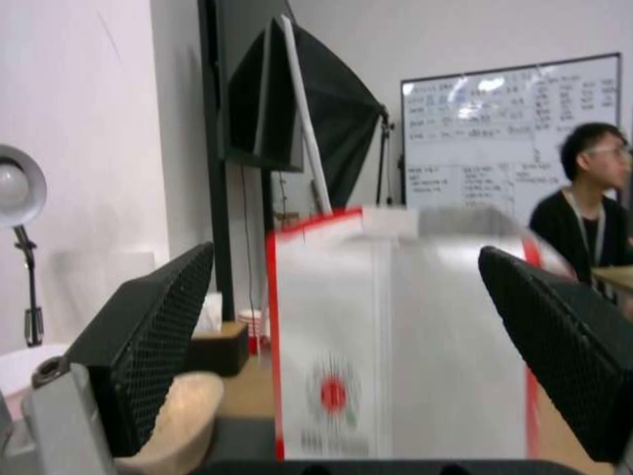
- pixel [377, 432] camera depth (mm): 240
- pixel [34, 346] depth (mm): 752
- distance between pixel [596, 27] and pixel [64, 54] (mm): 3053
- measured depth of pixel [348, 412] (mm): 246
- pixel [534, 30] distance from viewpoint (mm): 2286
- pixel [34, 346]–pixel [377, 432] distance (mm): 877
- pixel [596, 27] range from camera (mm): 2214
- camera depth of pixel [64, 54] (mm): 875
